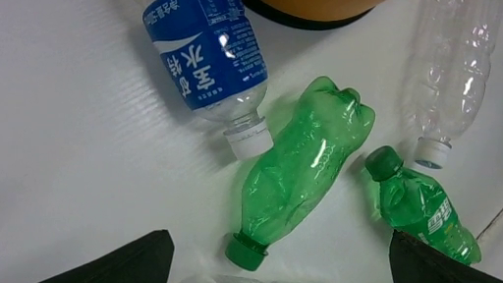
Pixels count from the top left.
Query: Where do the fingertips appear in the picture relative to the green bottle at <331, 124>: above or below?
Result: Below
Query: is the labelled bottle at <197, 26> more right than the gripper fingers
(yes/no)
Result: No
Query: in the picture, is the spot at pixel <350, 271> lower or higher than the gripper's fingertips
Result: Lower
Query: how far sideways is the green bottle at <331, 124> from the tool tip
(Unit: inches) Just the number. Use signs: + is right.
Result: 1.4
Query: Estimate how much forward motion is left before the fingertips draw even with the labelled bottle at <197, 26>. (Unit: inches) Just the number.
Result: 5.7
